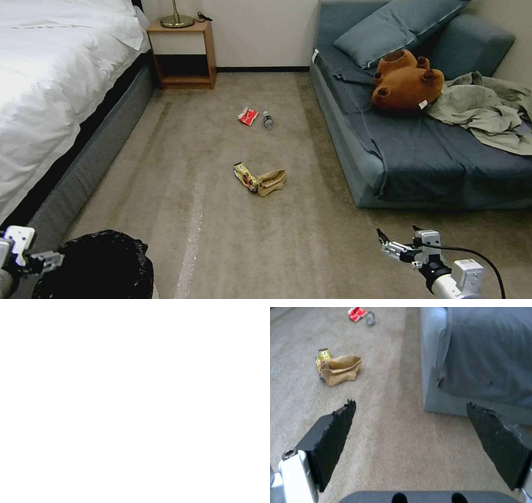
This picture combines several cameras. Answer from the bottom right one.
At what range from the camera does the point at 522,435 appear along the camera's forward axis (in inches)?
2.99

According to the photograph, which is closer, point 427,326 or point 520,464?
point 520,464

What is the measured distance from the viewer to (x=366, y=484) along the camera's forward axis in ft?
1.29

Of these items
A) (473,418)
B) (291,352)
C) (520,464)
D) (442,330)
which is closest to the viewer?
(520,464)

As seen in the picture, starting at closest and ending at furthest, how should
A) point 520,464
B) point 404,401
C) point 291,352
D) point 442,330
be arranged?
point 520,464
point 442,330
point 404,401
point 291,352

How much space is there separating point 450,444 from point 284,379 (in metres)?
0.78

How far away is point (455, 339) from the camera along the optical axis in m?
0.32

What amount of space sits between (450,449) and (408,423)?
17.1 centimetres

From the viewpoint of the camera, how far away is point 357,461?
429 mm

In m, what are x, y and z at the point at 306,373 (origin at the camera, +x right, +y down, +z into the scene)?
(-0.476, -0.124, 0.665)

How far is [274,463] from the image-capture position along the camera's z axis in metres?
0.41

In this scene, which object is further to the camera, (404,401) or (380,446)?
(404,401)

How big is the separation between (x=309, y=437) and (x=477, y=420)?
0.12 m

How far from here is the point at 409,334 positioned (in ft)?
3.12

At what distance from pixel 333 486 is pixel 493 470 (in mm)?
496

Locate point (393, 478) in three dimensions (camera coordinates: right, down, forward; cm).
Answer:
(-2.5, 16.7, 40.4)

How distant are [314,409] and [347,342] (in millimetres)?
447

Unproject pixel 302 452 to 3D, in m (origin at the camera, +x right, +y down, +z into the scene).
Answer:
(-0.048, 0.017, 0.064)

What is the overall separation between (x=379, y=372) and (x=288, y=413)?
1.328 ft

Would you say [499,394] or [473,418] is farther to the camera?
[499,394]

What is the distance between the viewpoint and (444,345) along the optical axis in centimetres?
32.9

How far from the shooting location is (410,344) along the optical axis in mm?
868

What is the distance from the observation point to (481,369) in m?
0.35
